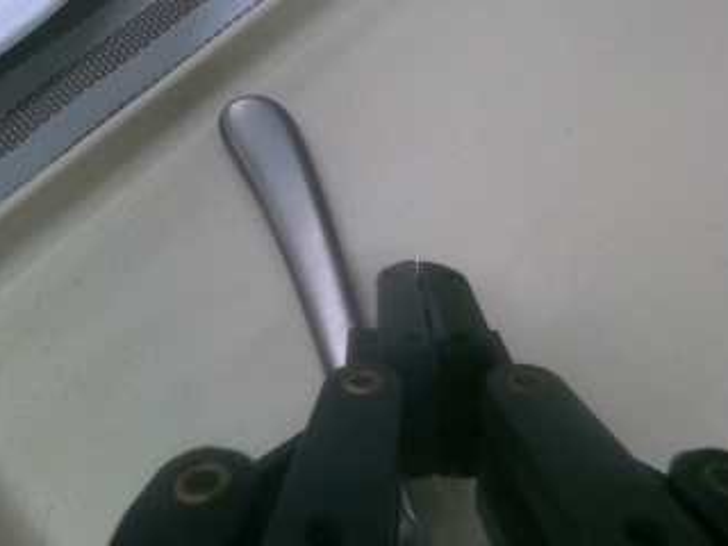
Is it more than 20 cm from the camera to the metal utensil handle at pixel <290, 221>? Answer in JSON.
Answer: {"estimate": false}
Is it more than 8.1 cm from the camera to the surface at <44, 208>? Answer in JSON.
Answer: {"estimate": true}
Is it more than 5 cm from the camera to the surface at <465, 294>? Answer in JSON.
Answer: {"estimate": true}
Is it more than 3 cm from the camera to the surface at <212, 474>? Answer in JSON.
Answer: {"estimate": true}
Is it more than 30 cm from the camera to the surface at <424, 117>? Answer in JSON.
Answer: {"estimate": false}
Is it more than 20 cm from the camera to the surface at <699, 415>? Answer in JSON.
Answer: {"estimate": false}
